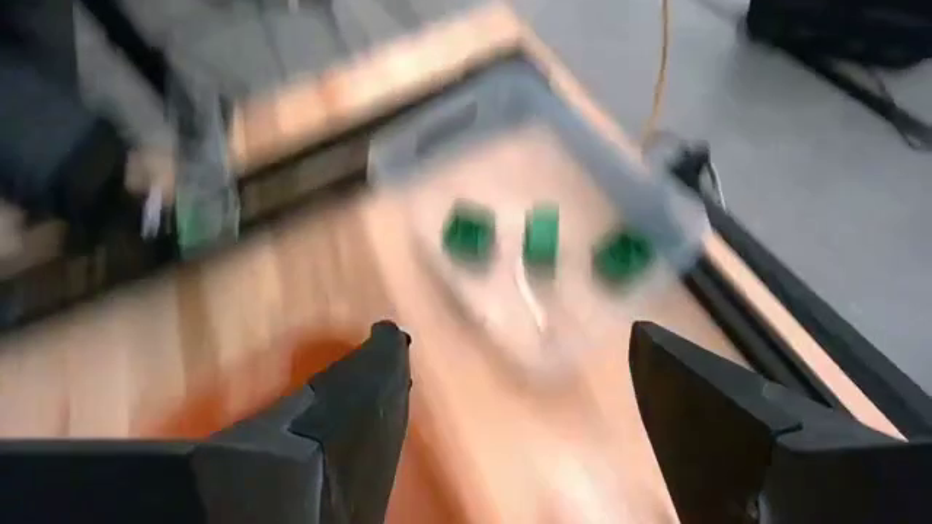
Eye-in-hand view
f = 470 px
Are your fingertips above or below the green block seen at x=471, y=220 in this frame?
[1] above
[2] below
[2] below
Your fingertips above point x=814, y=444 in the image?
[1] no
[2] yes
[2] yes
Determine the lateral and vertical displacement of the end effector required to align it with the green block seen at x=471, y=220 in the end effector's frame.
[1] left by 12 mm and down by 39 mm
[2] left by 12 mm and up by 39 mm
[1] left by 12 mm and down by 39 mm
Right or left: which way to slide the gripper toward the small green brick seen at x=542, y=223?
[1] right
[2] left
[1] right
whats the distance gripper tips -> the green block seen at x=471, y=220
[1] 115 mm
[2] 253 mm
[2] 253 mm
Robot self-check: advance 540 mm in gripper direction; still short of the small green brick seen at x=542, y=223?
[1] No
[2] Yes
[1] No
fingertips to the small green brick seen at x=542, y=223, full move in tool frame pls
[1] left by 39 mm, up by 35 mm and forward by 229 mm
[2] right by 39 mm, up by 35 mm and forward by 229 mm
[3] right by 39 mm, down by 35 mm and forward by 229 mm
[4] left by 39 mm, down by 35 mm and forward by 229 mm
[3] right by 39 mm, down by 35 mm and forward by 229 mm
